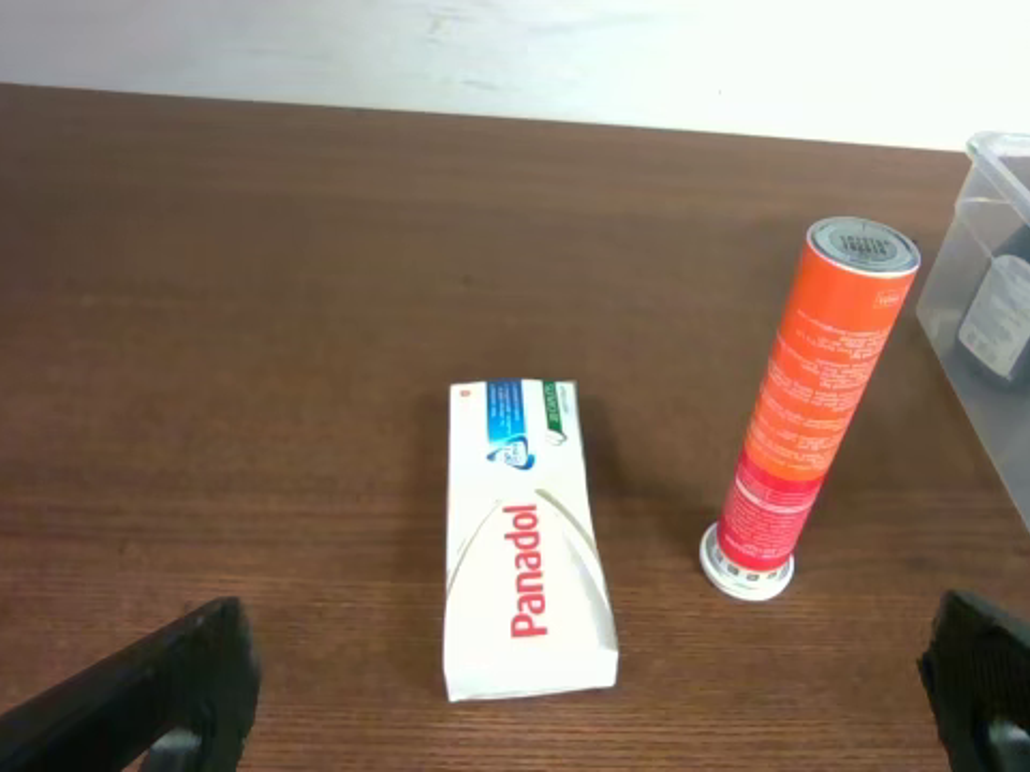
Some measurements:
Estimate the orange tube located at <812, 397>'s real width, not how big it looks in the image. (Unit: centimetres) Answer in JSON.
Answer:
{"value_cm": 2.7}
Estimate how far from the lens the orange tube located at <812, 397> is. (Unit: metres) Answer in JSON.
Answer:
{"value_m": 0.189}
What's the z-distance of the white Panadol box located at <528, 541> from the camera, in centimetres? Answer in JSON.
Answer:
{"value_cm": 22.6}
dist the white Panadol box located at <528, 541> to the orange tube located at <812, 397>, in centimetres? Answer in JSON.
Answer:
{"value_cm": 10.0}
